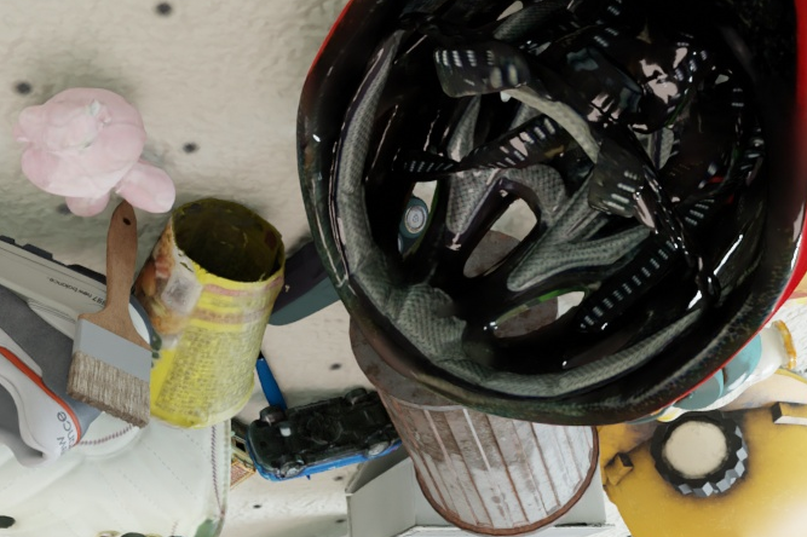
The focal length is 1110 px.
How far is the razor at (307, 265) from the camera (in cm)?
65.6
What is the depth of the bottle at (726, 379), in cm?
78.6
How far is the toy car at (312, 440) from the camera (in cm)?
81.5
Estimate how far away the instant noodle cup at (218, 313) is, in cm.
64.1
